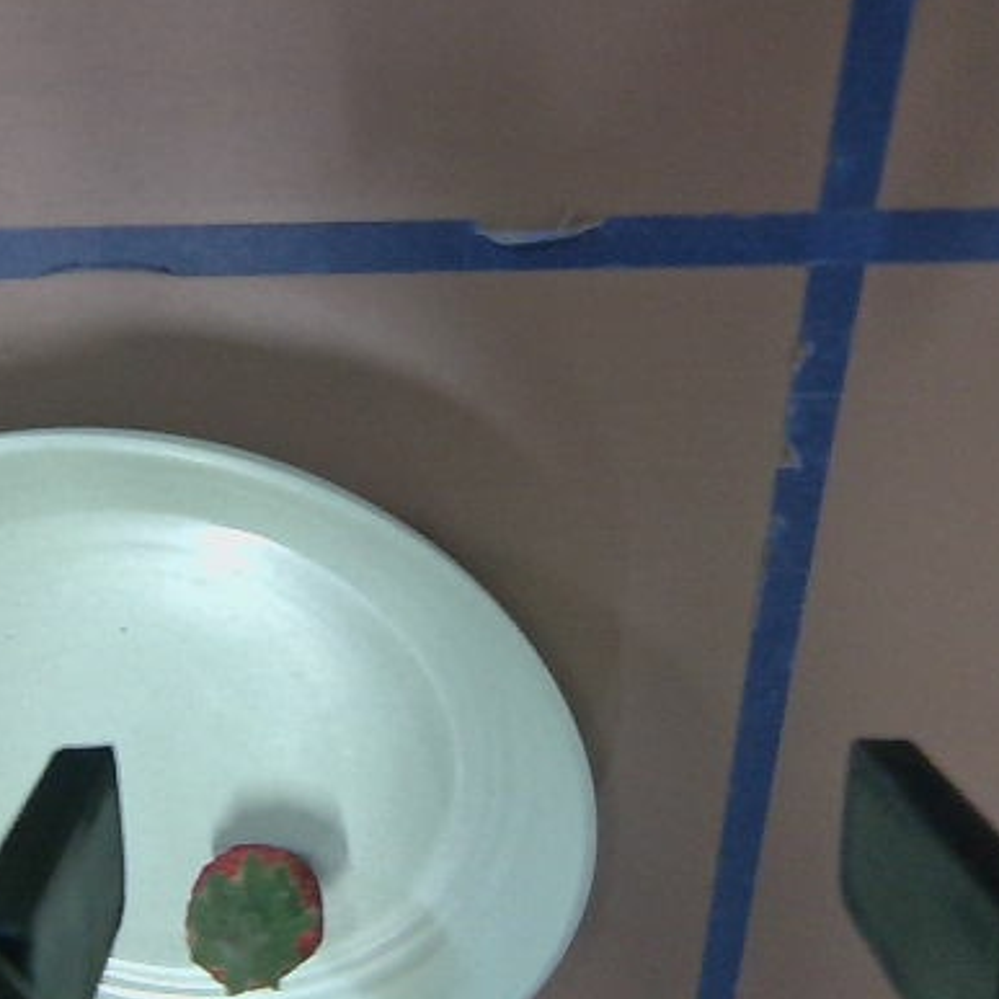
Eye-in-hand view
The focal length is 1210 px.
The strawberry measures 32 mm across.
